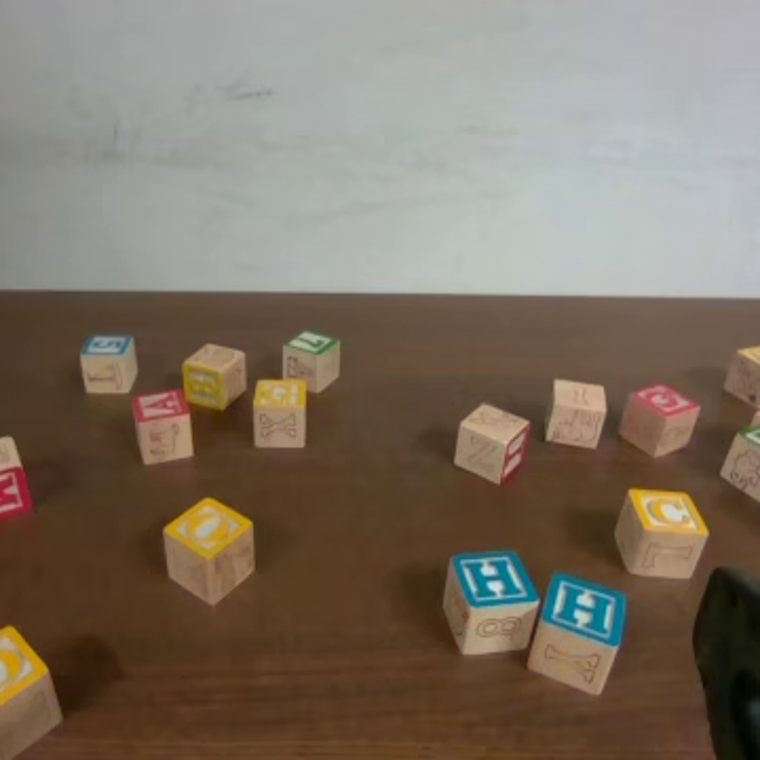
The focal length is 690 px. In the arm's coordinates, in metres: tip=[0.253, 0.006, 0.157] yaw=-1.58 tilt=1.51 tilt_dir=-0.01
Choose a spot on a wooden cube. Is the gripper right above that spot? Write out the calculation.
Wooden cube: pixel (212, 537)
Spot straight below the gripper: below the picture
Gap right in the picture ~ -0.045 m
Gap up in the picture ~ 0.169 m
Picture right, in the arm's axes = (cos(yaw), sin(yaw)) = (cos(-1.58), sin(-1.58)) = (-0.009, -1.000)
Picture up, in the arm's axes = (-sin(yaw), cos(yaw)) = (1.000, -0.009)
Move = gap right * picture right + gap up * picture up = -0.045 * (-0.009, -1.000) + 0.169 * (1.000, -0.009) = (0.169, 0.043) m
New position = tip + move = (0.253, 0.006) + (0.169, 0.043) = (0.422, 0.049) m
Distance to move = sqrt(0.169**2 + 0.043**2) = 0.174 m
Lined up (within 0.02 m)? 0.174 >= 0.02, so no
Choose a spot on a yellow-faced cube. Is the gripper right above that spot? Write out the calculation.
Yellow-faced cube: pixel (661, 526)
Spot straight below the gripper: below the picture
Gap right in the picture ~ 0.167 m
Gap up in the picture ~ 0.183 m
Picture right, in the arm's axes = (cos(yaw), sin(yaw)) = (cos(-1.58), sin(-1.58)) = (-0.009, -1.000)
Picture up, in the arm's axes = (-sin(yaw), cos(yaw)) = (1.000, -0.009)
Move = gap right * picture right + gap up * picture up = 0.167 * (-0.009, -1.000) + 0.183 * (1.000, -0.009) = (0.181, -0.169) m
New position = tip + move = (0.253, 0.006) + (0.181, -0.169) = (0.434, -0.163) m
Distance to move = sqrt(0.181**2 + (-0.169)**2) = 0.248 m
Lined up (within 0.02 m)? 0.248 >= 0.02, so no
